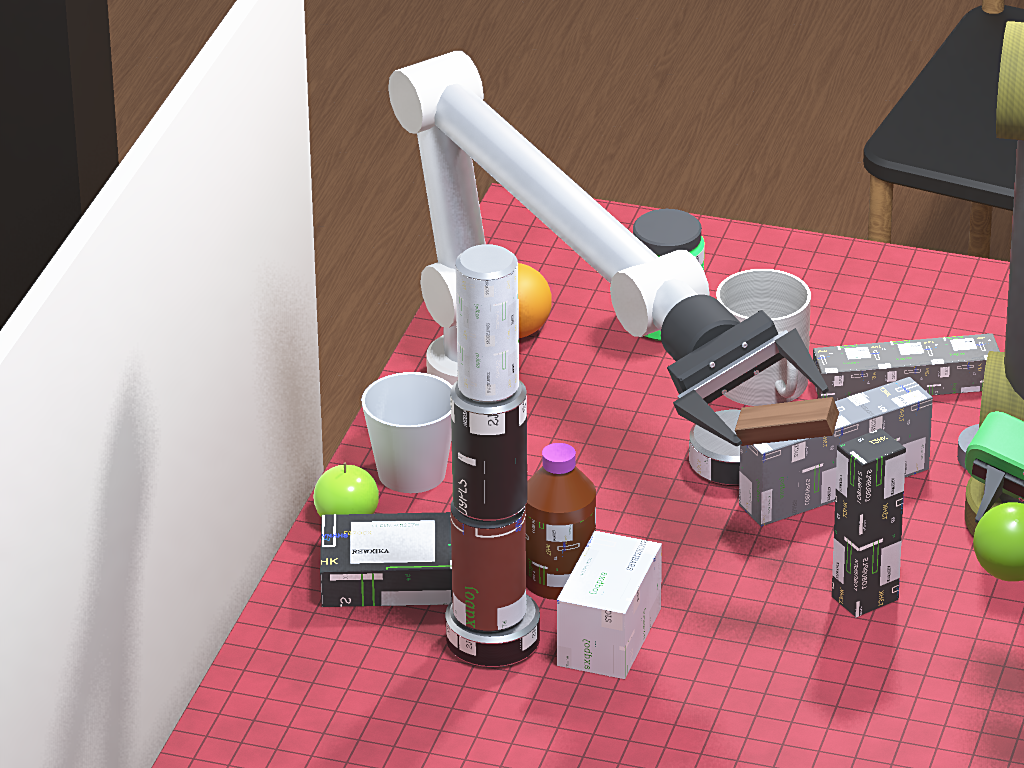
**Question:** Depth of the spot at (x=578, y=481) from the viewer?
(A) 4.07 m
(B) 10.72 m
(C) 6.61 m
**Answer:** (A)

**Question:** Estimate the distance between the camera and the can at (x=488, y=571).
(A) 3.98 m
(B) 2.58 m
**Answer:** (A)

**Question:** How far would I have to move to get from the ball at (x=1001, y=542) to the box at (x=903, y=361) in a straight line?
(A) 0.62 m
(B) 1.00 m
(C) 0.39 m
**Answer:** (A)

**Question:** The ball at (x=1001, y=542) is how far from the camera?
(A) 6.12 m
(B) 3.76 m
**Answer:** (B)

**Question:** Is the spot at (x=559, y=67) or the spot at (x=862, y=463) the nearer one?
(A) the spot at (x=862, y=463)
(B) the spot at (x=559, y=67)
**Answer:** (A)

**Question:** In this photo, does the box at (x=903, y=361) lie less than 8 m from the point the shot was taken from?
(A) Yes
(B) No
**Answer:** (A)

